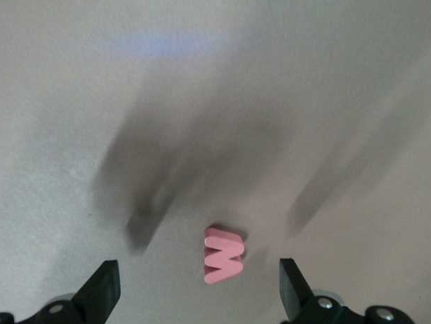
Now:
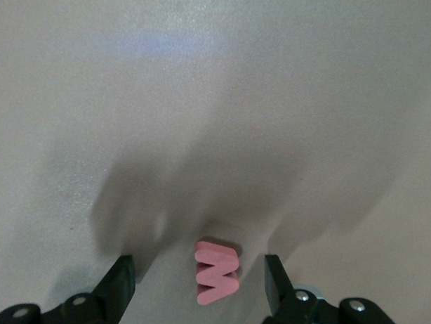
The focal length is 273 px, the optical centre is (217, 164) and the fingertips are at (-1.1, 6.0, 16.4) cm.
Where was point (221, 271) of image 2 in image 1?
[227, 255]
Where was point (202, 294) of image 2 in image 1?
[209, 274]
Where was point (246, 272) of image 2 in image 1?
[250, 254]
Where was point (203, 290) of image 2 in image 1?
[210, 271]
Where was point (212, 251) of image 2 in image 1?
[220, 238]
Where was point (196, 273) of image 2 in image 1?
[204, 256]
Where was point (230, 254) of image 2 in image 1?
[237, 241]
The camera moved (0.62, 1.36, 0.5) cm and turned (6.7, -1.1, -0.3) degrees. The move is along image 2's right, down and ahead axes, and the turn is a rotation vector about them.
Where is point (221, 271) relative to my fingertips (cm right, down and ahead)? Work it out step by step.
In image 1: (227, 255)
Lens distortion: small
Without the rotation = (227, 255) rotated by (-6.7, 1.1, 0.3) degrees = (232, 292)
Parallax in y = 292 - 271 = 21 px
Pixels from centre = 292 - 164 = 128 px
Depth = (focal length · move down - pixels from centre · move ahead) / parallax = (273 · 1.36 - 128 · 0.5) / 21 = (371.28 - 64) / 21 = 307.28 / 21 = 14.6 cm
Right of the camera = (x - centre x) · depth / focal length = (221 - 217) · 14.6 / 273 = 0.2 cm
Down from the camera = (y - centre y) · depth / focal length = (271 - 164) · 14.6 / 273 = 5.7 cm
From the fingertips = (right, down, depth) - fingertips = (0.2, 5.7, 14.6) - (-1.1, 6.0, 16.4) = (1.3, -0.3, -1.8) cm
Is that point where the fingertips would close? yes
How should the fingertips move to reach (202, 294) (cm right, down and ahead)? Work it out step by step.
In image 1: (209, 274)
Lens distortion: small
Without the rotation = (209, 274) rotated by (-6.7, 1.1, 0.3) degrees = (213, 313)
Parallax in y = 313 - 294 = 19 px
Pixels from centre = 313 - 164 = 149 px
Depth = (focal length · move down - pixels from centre · move ahead) / parallax = (273 · 1.36 - 149 · 0.5) / 19 = (371.28 - 74.5) / 19 = 296.78 / 19 = 15.6 cm
Right of the camera = (x - centre x) · depth / focal length = (202 - 217) · 15.6 / 273 = -0.9 cm
Down from the camera = (y - centre y) · depth / focal length = (294 - 164) · 15.6 / 273 = 7.4 cm
From the fingertips = (right, down, depth) - fingertips = (-0.9, 7.4, 15.6) - (-1.1, 6.0, 16.4) = (0.2, 1.4, -0.8) cm
Is that point where the fingertips would close? maybe
